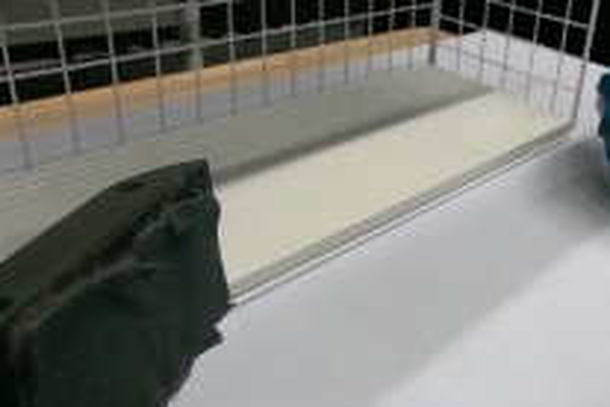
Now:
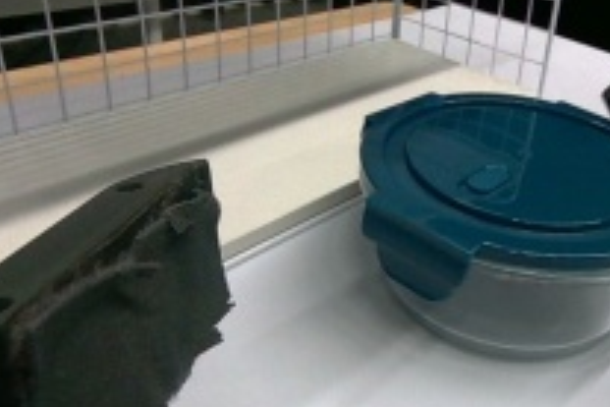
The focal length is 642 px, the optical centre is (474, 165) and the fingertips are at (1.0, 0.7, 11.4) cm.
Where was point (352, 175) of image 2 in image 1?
[393, 196]
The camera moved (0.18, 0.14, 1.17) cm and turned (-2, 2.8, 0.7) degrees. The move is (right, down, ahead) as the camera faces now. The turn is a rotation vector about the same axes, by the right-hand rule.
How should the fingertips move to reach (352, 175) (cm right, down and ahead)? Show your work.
Same point in image 1: (393, 196)
Lens distortion: small
Without the rotation = (393, 196) rotated by (2, -2.8, -0.7) degrees = (361, 175)
Parallax in x = 361 - 352 = 9 px, too small to triangulate
Estimated depth ~ 36.1 cm
Right of the camera = (x - centre x) * depth / focal length = (352 - 474) * 36.1 / 642 = -6.9 cm
Down from the camera = (y - centre y) * depth / focal length = (175 - 165) * 36.1 / 642 = 0.6 cm
Offset = (right, down, depth) - fingertips = (-6.9, 0.6, 36.1) - (1.0, 0.7, 11.4) = (-7.9, -0.1, 24.7) cm
Between the fingers? no
